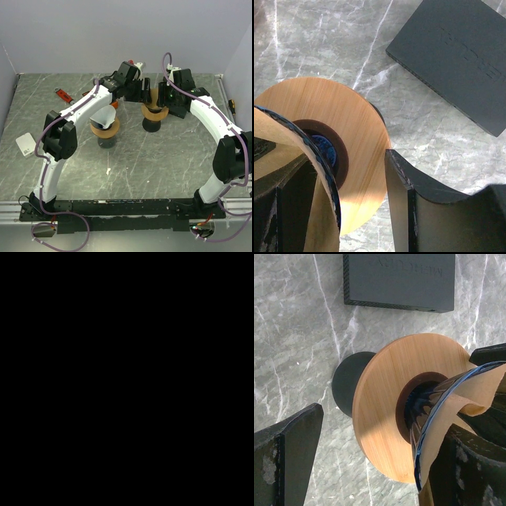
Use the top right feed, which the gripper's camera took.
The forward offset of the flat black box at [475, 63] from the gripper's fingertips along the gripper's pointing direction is 12.8 cm.
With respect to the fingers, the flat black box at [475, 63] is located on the right.
